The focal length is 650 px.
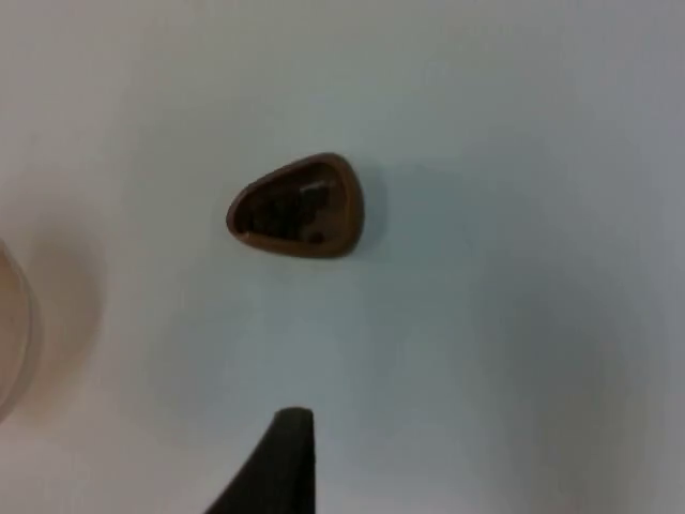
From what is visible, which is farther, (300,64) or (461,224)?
(300,64)

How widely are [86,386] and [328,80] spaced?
0.925 ft

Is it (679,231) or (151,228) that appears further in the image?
(151,228)

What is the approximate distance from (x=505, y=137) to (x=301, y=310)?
0.185 m

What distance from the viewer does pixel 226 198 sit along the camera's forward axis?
47.9 centimetres

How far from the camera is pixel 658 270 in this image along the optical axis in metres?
0.404

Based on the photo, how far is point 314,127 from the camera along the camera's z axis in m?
0.486

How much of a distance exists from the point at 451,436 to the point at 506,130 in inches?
8.40

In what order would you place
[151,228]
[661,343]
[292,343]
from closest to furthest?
[661,343], [292,343], [151,228]

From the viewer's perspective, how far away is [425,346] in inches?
16.36

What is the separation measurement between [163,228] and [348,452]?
0.695 feet

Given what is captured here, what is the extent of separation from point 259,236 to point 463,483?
0.202 meters

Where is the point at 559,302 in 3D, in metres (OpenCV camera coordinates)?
(0.136, 0.017, 0.409)

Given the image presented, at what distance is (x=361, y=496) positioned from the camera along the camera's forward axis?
39.4 centimetres

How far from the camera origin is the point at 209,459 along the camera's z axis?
0.418 meters

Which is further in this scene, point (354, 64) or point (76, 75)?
point (76, 75)

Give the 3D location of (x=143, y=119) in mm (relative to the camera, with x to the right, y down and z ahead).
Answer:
(-155, -123, 517)

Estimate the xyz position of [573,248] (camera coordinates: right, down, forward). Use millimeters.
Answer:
(148, -17, 418)

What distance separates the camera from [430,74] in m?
0.483

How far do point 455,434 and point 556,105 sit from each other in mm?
236

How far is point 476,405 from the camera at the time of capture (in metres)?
0.398

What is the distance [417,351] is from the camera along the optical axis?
415mm

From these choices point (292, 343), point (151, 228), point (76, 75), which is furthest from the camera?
point (76, 75)
